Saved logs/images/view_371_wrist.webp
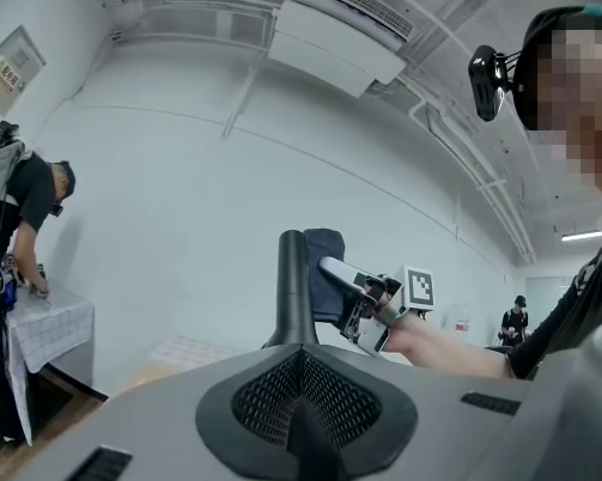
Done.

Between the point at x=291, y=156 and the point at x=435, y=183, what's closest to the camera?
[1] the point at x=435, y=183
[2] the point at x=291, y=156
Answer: 2
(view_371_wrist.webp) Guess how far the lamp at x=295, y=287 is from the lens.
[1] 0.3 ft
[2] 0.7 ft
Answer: 2
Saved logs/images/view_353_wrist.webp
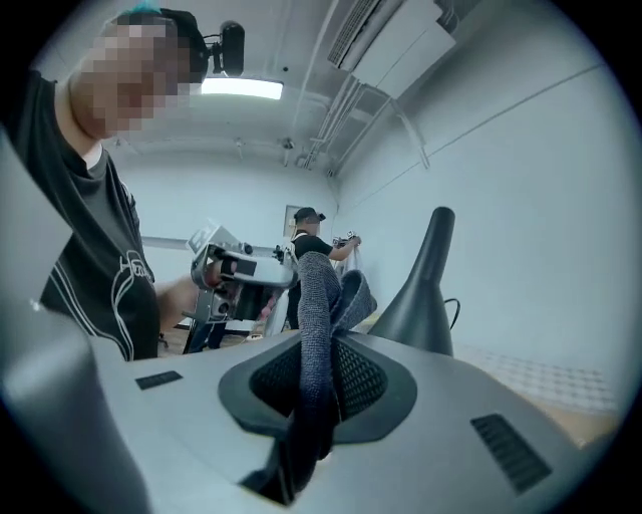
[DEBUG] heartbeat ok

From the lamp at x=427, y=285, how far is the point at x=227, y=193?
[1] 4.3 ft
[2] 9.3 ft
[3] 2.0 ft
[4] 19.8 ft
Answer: 2
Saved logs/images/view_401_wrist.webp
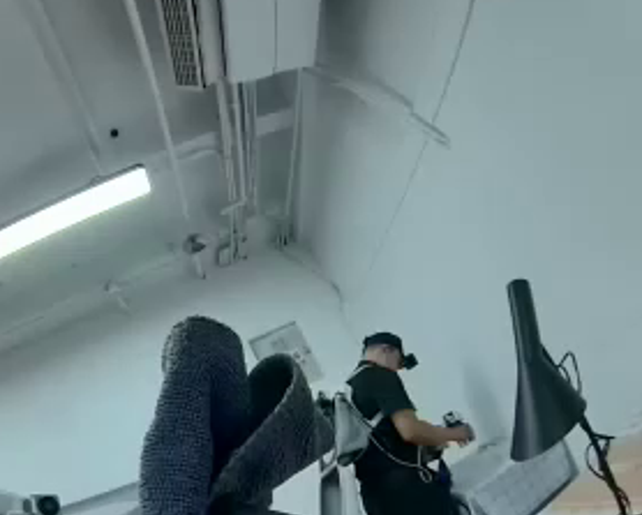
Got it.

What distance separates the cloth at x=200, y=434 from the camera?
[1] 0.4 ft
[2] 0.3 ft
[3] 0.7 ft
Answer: 2
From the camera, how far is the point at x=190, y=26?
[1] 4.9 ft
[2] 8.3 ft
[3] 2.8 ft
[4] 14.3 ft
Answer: 1
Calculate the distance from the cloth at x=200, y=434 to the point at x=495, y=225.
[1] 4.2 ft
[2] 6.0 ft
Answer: 2
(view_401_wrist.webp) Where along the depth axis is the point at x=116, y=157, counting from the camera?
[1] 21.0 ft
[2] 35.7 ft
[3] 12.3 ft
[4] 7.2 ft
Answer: 4
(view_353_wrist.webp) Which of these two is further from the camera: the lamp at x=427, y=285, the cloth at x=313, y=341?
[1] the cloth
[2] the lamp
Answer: 2
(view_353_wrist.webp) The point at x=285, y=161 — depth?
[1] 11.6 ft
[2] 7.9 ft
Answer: 2
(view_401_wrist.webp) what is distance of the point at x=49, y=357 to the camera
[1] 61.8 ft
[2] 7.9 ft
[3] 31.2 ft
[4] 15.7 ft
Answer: 2
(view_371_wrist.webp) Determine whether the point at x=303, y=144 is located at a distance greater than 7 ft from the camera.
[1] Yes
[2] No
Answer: 2
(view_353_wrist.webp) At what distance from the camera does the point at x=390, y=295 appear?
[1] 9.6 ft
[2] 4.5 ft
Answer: 2
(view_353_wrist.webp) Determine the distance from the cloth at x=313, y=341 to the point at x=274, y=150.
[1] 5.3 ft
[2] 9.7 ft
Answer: 2
